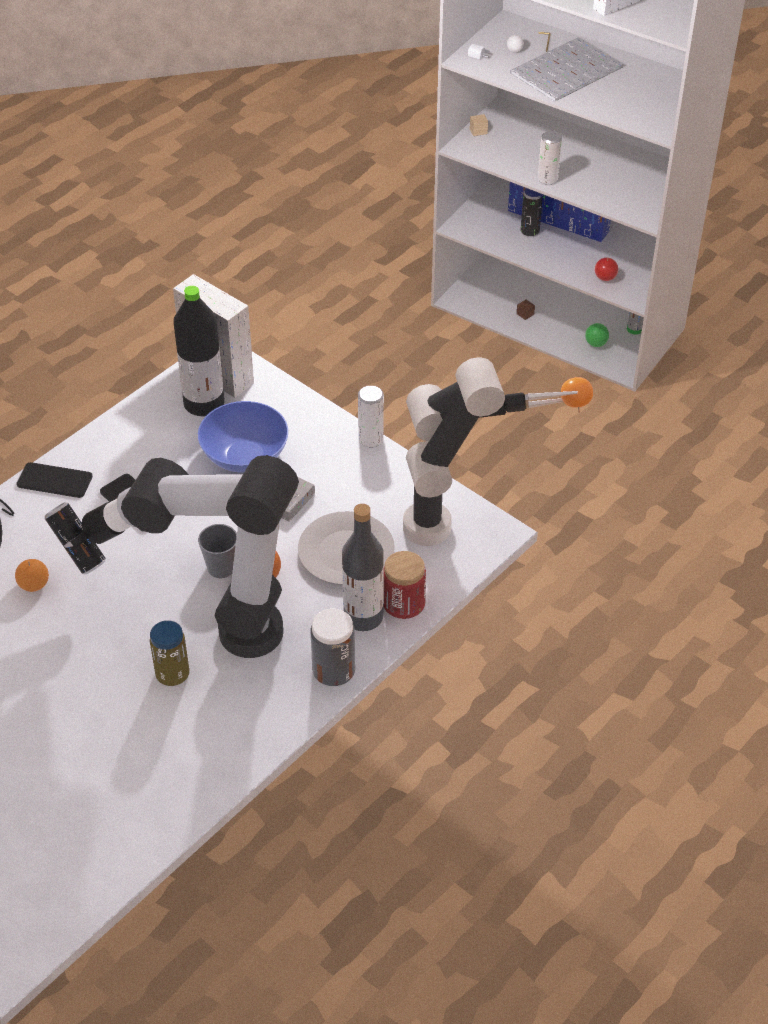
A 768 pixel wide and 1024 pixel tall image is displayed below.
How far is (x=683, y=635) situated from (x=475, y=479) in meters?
0.704

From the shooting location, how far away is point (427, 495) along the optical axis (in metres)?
3.124

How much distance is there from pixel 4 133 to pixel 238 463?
7.912ft

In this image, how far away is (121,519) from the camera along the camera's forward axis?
293.9 centimetres

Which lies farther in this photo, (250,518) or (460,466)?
(460,466)

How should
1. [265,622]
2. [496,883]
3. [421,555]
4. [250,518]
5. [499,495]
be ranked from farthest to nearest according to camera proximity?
1. [499,495]
2. [496,883]
3. [421,555]
4. [265,622]
5. [250,518]

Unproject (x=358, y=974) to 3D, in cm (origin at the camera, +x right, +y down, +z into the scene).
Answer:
(-5.2, 94.5, 332.8)

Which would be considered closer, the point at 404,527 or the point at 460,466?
the point at 404,527

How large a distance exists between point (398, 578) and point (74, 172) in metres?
2.640

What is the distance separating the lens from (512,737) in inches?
146.39

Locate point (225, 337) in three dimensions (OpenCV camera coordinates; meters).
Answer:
(-0.330, -0.363, 3.391)

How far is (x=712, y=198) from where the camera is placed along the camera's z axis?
5068 mm

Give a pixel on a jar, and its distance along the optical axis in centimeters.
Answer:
(333,647), 290.7 centimeters

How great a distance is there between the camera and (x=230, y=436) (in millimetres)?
3418

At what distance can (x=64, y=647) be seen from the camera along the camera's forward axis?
305.8cm

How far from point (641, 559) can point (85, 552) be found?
158.9cm

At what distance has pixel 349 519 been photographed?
10.693 feet

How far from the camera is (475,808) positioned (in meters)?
3.592

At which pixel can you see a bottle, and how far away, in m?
[198,354], 3.341 m
